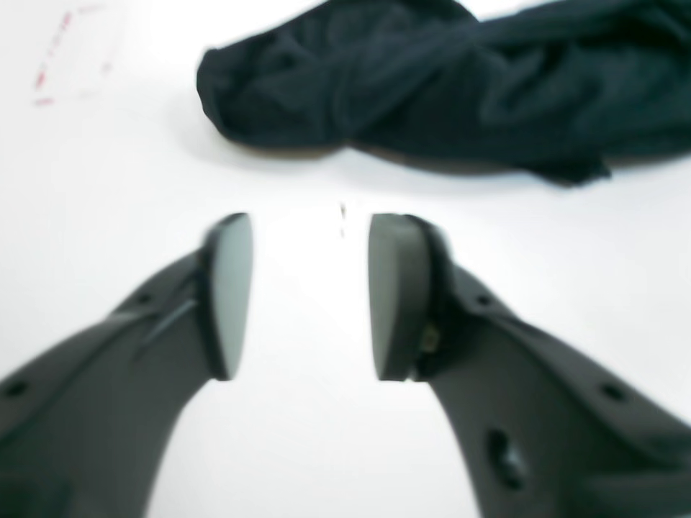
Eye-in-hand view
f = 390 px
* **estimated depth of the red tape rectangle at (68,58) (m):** 0.387
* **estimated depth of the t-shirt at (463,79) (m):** 0.210
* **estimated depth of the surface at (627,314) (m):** 0.194
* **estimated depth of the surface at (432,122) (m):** 0.226
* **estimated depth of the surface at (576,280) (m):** 0.206
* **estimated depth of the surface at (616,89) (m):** 0.203
